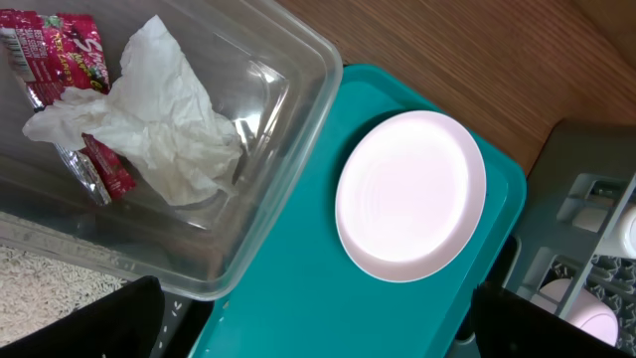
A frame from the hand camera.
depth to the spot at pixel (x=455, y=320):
16.3in
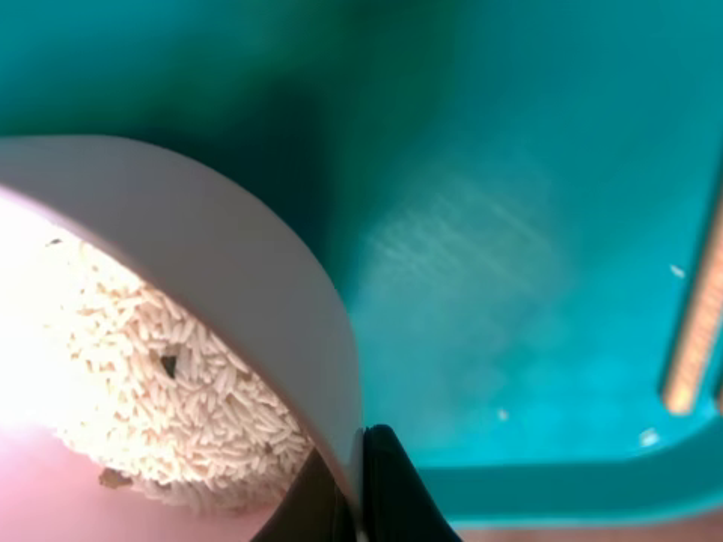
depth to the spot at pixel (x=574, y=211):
4.6in
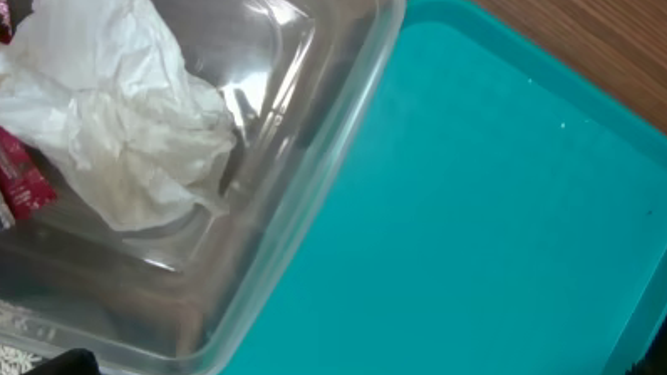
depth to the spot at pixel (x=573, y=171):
14.3in
